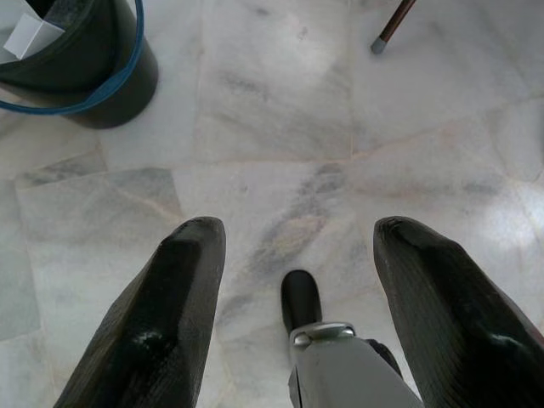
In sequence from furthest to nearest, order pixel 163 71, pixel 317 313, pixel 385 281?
1. pixel 163 71
2. pixel 317 313
3. pixel 385 281

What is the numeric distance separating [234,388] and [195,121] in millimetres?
522

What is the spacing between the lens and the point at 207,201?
68.4 centimetres

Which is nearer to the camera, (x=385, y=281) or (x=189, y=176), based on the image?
(x=385, y=281)

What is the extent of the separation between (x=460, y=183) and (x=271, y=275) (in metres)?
0.41

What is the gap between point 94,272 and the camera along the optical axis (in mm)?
680

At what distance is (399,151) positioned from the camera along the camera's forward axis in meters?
0.68

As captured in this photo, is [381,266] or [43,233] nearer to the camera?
[381,266]

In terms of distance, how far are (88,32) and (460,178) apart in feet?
2.25

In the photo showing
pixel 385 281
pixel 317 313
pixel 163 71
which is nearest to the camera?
pixel 385 281

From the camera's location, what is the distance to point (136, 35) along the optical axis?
56.8 centimetres

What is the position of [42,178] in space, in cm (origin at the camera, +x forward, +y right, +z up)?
(71.8, -48.4, 5.8)

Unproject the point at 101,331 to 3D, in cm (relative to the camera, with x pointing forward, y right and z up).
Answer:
(6.4, -3.2, -2.3)

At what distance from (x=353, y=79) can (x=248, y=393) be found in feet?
2.12

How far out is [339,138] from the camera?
2.270 feet

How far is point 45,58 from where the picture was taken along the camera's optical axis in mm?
473

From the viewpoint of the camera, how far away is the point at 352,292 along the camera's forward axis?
646mm

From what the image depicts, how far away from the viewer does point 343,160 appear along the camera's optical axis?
0.69m

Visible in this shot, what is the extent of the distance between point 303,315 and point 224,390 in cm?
20.5

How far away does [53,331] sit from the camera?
0.67 meters

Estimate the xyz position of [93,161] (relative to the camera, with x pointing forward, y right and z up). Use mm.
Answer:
(714, -376, 93)

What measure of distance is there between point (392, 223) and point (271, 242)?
0.58m
